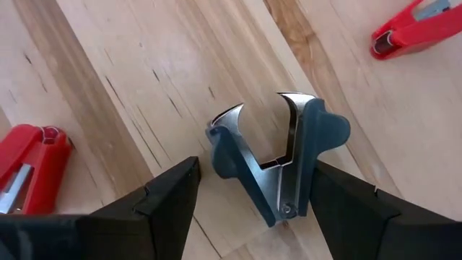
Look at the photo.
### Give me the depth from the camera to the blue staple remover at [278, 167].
~9.6 centimeters

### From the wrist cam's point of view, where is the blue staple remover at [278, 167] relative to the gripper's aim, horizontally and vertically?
right by 0.9 centimeters, up by 0.9 centimeters

